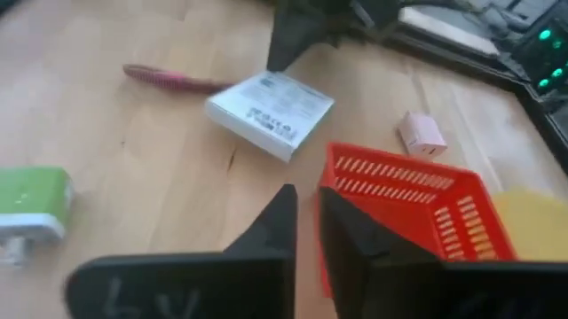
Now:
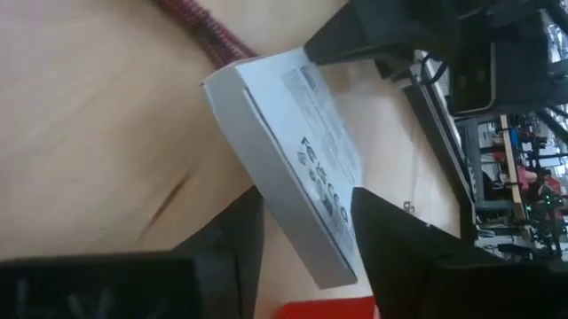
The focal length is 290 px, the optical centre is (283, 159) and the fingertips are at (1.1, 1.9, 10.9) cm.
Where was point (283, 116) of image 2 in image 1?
[241, 106]
